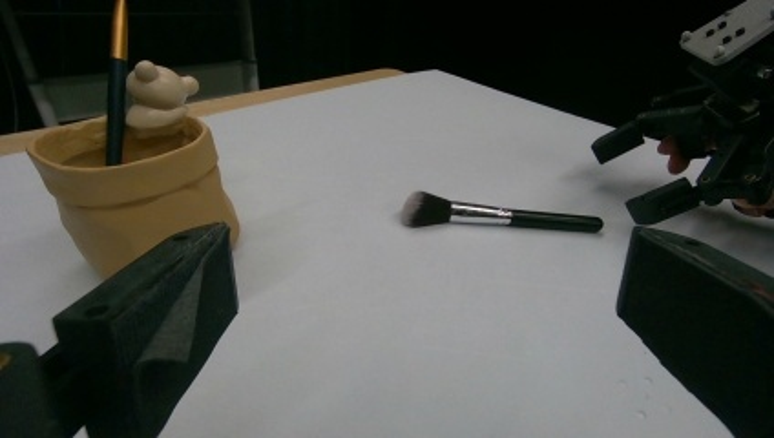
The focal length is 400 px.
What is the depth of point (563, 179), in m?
0.374
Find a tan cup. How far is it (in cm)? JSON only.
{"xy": [126, 205], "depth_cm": 18.2}
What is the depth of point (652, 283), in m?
0.082
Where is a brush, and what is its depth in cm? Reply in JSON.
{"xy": [428, 210], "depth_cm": 28.6}
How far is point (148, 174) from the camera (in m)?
0.181
